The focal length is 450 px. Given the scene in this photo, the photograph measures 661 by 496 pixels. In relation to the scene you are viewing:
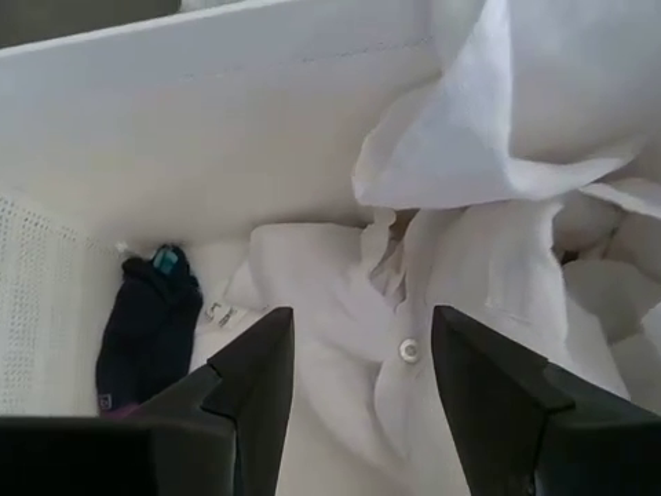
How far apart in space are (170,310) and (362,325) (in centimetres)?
14.5

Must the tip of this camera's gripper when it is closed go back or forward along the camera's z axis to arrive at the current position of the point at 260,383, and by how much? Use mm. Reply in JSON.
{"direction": "back", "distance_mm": 40}

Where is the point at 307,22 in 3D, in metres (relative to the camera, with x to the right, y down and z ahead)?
(-0.008, -0.078, 0.154)

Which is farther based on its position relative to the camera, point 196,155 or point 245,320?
point 245,320

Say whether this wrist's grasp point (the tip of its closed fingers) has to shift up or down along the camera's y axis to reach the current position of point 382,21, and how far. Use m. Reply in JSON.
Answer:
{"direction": "up", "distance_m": 0.098}

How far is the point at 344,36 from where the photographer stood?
6.36 inches

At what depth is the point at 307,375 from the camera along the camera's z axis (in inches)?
11.48

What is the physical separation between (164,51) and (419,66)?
98 mm

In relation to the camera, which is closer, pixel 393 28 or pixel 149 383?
pixel 393 28

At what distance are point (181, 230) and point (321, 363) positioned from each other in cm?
14.0

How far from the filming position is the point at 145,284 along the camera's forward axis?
32.9 cm

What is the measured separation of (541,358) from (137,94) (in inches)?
7.07

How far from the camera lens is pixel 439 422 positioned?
22.4 centimetres

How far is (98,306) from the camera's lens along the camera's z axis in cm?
31.0

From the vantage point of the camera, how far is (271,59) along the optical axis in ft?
0.560

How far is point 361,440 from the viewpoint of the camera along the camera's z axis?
27.7 cm

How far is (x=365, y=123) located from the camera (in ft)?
0.700

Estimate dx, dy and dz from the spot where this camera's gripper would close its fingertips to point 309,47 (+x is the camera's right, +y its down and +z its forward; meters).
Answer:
(-0.015, -0.093, 0.056)

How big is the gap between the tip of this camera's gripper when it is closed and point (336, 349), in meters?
0.186

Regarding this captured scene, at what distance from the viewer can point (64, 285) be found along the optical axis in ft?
0.916

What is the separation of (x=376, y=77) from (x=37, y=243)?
8.65 inches

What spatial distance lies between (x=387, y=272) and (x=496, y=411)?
208 millimetres

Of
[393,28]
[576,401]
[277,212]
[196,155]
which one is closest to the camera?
[576,401]

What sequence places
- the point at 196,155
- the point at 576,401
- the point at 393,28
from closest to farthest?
the point at 576,401 < the point at 393,28 < the point at 196,155

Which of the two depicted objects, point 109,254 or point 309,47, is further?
point 109,254

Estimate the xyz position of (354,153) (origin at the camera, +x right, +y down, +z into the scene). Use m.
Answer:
(0.013, -0.050, 0.238)

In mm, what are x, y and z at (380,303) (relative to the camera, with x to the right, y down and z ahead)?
(31, 35, 279)
